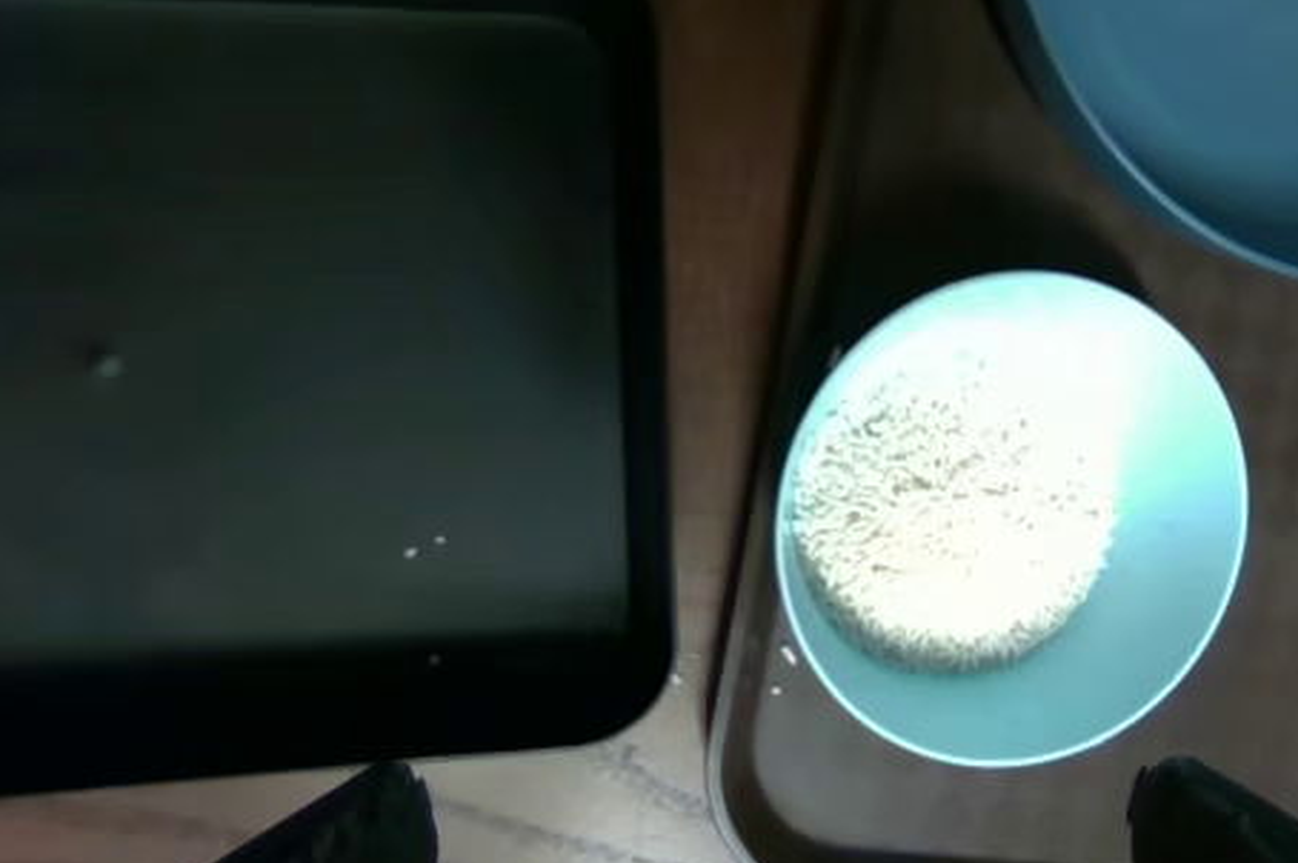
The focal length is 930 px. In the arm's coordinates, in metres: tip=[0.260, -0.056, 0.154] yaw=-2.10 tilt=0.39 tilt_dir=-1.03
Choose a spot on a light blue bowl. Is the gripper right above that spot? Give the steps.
Light blue bowl: pixel (1019, 712)
Spot straight below the gripper: (661, 552)
Gap right in the picture ≈ 0.095 m
Gap up in the picture ≈ -0.045 m
Picture right, in the arm's axes = (cos(yaw), sin(yaw)) = (cos(-2.10), sin(-2.10)) = (-0.505, -0.863)
Picture up, in the arm's axes = (-sin(yaw), cos(yaw)) = (0.863, -0.505)
Move = gap right * picture right + gap up * picture up = 0.095 * (-0.505, -0.863) + (-0.045) * (0.863, -0.505) = (-0.087, -0.059) m
New position = tip + move = (0.260, -0.056) + (-0.087, -0.059) = (0.173, -0.115) m
Distance to move = sqrt((-0.087)^2 + (-0.059)^2) = 0.105 m
Lined up (within 0.02 m)? 0.105 >= 0.02, so no
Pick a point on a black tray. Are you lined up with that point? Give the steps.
Black tray: pixel (264, 412)
Spot straight below the gripper: (661, 552)
Gap right in the picture ≈ -0.098 m
Gap up in the picture ≈ 0.033 m
Picture right, in the arm's axes = (cos(yaw), sin(yaw)) = (cos(-2.10), sin(-2.10)) = (-0.505, -0.863)
Picture up, in the arm's axes = (-sin(yaw), cos(yaw)) = (0.863, -0.505)
Move = gap right * picture right + gap up * picture up = -0.098 * (-0.505, -0.863) + 0.033 * (0.863, -0.505) = (0.078, 0.068) m
New position = tip + move = (0.260, -0.056) + (0.078, 0.068) = (0.338, 0.012) m
Distance to move = sqrt(0.078^2 + 0.068^2) = 0.103 m
Lined up (within 0.02 m)? 0.103 >= 0.02, so no
